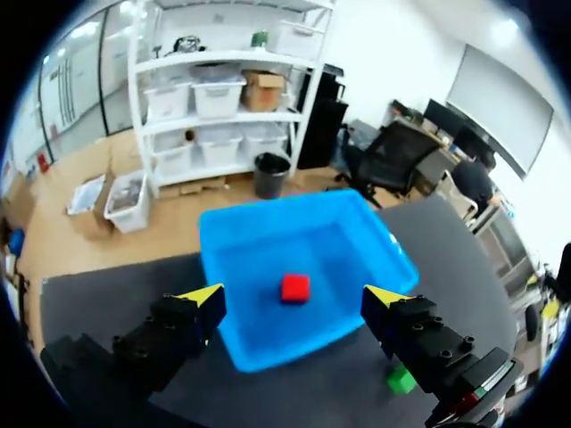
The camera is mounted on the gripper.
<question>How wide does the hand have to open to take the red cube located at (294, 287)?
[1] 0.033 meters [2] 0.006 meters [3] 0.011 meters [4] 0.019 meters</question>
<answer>[1] 0.033 meters</answer>
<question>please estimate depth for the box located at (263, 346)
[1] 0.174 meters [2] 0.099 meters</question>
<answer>[1] 0.174 meters</answer>
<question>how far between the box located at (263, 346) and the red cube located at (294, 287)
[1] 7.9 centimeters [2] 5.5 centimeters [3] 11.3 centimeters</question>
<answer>[1] 7.9 centimeters</answer>
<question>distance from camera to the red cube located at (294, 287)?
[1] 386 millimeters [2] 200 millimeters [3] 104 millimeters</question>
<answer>[2] 200 millimeters</answer>
